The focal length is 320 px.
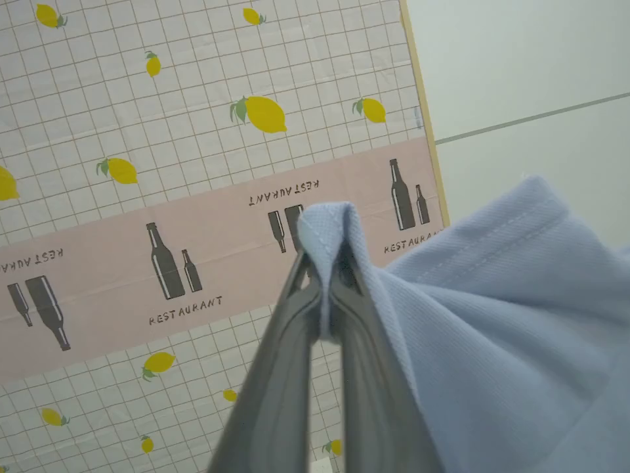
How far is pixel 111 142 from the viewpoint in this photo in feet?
2.150

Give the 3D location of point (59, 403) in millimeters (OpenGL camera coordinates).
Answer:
(-584, -382, -710)

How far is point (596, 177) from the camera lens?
1026mm

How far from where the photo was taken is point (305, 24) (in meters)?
0.704

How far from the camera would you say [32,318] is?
2.202 ft

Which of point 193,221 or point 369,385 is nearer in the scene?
point 369,385

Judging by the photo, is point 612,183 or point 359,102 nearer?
point 359,102

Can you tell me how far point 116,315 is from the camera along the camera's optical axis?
0.704 meters

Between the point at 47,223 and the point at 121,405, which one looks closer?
the point at 47,223

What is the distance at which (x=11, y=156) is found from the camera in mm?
619

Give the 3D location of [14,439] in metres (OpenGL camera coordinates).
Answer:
(-0.698, -0.472, -0.704)

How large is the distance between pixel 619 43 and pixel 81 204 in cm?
162.2

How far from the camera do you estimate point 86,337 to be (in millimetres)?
699

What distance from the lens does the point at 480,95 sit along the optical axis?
35.46 inches

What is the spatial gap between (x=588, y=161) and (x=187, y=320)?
4.241ft

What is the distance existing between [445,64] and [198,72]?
65.7 centimetres

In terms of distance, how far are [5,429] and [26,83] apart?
0.774 m
